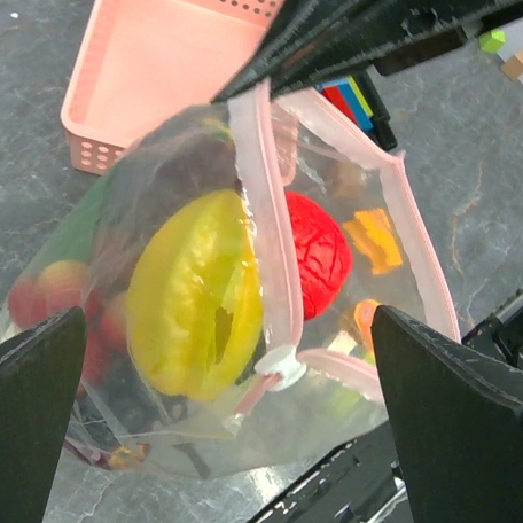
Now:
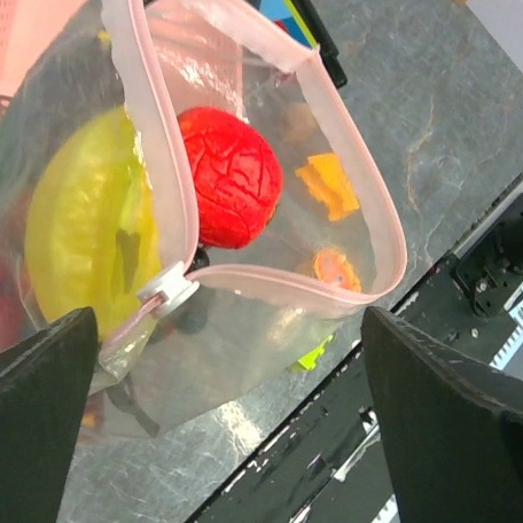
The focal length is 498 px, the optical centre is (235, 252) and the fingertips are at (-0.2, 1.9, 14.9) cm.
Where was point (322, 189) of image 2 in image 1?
[367, 244]
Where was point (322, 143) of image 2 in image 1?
[370, 201]
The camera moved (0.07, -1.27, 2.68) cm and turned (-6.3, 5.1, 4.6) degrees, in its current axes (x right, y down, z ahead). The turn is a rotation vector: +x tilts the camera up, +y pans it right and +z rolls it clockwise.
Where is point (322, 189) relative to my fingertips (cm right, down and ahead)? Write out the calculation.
Same point in image 1: (367, 244)
Lens distortion: small
Without the rotation = (367, 244) rotated by (6.3, -5.1, -4.6) degrees = (318, 181)
Parallax in y = 181 − 189 = -8 px, too small to triangulate
Estimated depth ≈ 23.7 cm
Right of the camera = (x − centre x) × depth / focal length = (322 − 235) × 23.7 / 498 = 4.1 cm
Down from the camera = (y − centre y) × depth / focal length = (189 − 252) × 23.7 / 498 = -3.0 cm
Offset = (right, down, depth) − fingertips = (4.1, -3.0, 23.7) − (-0.2, 1.9, 14.9) = (4.3, -4.9, 8.8) cm
Between the fingers? no
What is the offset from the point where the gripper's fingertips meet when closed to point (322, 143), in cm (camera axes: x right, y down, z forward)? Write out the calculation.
Same point in image 1: (370, 201)
Lens distortion: small
Without the rotation = (370, 201) rotated by (6.3, -5.1, -4.6) degrees = (319, 137)
Parallax in y = 137 − 143 = -6 px, too small to triangulate
Estimated depth ≈ 23.3 cm
Right of the camera = (x − centre x) × depth / focal length = (322 − 235) × 23.3 / 498 = 4.1 cm
Down from the camera = (y − centre y) × depth / focal length = (143 − 252) × 23.3 / 498 = -5.1 cm
Offset = (right, down, depth) − fingertips = (4.1, -5.1, 23.3) − (-0.2, 1.9, 14.9) = (4.3, -7.0, 8.4) cm
Between the fingers? no
